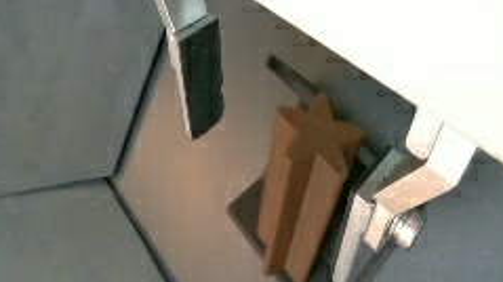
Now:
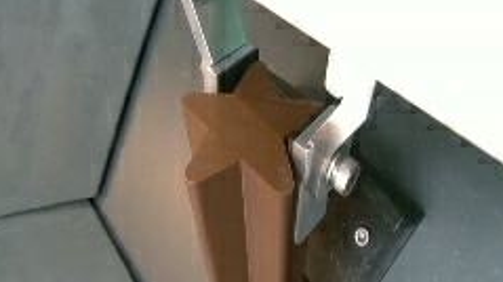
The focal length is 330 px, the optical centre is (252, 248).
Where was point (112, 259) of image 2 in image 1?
[130, 236]
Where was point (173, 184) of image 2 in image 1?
[192, 166]
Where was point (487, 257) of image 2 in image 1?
[478, 240]
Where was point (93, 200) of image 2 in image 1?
[109, 179]
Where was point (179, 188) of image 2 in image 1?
[199, 171]
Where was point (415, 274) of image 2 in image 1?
[417, 254]
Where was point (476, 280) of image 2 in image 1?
[468, 260]
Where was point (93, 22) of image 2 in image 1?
[116, 8]
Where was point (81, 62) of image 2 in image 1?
[103, 46]
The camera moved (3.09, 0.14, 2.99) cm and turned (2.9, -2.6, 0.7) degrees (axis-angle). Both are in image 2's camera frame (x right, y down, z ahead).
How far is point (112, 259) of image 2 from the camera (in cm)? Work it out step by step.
Match in image 1: (130, 236)
Lens distortion: small
With the camera's turn undone = (130, 236) rotated by (-2.9, 2.6, -0.7) degrees = (147, 254)
Parallax in x = 147 − 112 = 35 px
Pixels from centre = 147 − 252 = -105 px
Depth = (focal length × move right − pixels from centre × move ahead) ÷ parallax = (330 × 3.09 − (-105) × 2.99) ÷ 35 = (1019.7 − (-313.95)) ÷ 35 = 1333.65 ÷ 35 = 38.1 cm
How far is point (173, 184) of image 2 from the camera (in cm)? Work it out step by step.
Match in image 1: (192, 166)
Lens distortion: small, but non-square pixels can throw off triangulation
Depth by eye ≈ 33.3 cm
